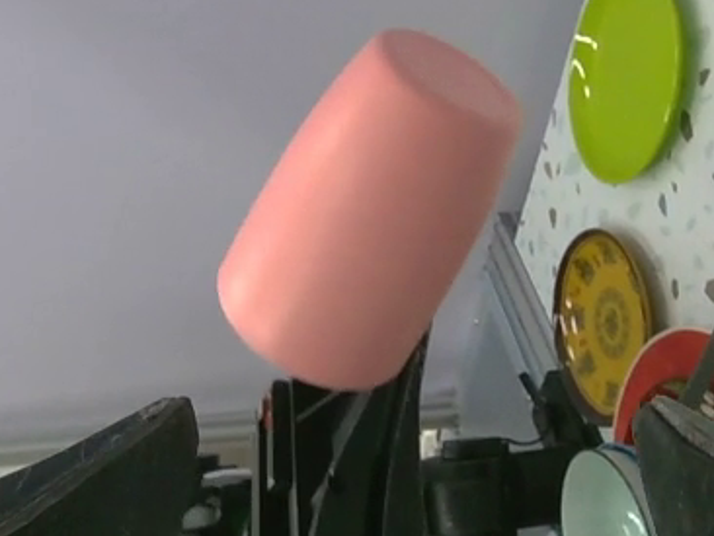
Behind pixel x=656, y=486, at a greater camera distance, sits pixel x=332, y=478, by 16.5 cm.
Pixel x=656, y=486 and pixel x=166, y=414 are 8.8 cm apart.
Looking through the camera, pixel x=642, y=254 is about 53.6 cm away.
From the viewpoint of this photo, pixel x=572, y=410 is 63.1 cm away.
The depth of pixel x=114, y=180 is 70.6 cm.
